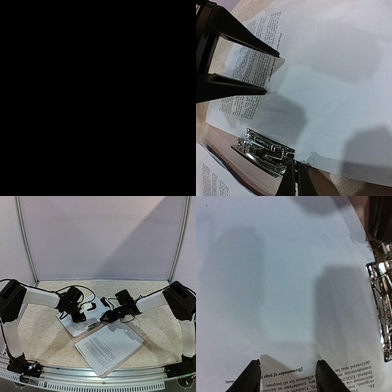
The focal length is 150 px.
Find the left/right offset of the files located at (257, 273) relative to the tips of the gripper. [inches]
Roughly 0.9 inches left for the files located at (257, 273).
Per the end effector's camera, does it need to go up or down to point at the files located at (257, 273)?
In the picture, up.
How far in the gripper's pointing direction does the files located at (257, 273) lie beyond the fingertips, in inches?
1.5 inches or so.
